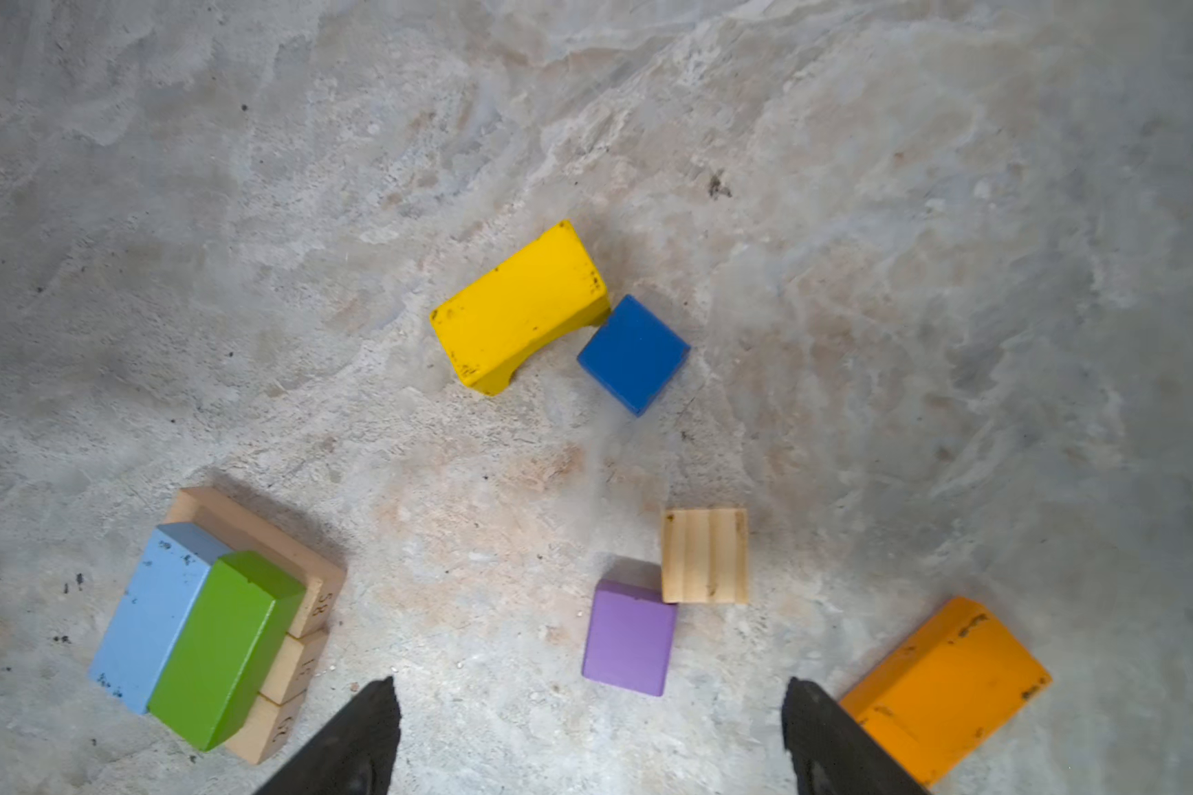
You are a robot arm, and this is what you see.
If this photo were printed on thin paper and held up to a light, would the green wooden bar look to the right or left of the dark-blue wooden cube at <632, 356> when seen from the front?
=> left
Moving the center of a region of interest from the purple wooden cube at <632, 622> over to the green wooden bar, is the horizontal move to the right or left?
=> left
